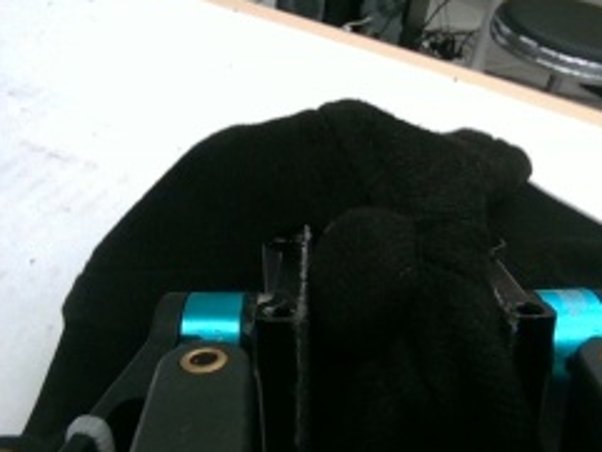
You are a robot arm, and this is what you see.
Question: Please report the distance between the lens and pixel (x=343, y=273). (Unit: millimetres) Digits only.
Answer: 89

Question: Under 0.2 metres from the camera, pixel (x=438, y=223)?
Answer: yes

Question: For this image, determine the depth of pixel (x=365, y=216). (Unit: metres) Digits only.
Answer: 0.10

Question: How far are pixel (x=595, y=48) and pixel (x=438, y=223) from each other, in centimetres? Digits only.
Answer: 100

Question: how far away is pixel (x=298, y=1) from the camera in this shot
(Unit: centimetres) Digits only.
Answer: 159

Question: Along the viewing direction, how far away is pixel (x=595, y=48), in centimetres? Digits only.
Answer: 92

